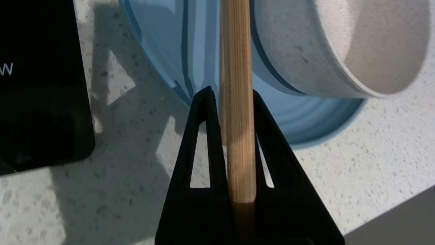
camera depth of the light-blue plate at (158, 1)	0.153 meters
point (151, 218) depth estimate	0.148 meters
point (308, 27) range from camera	0.142 meters
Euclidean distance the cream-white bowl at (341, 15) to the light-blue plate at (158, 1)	0.139 meters
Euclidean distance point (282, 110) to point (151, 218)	0.103 meters
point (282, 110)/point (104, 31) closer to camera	point (104, 31)
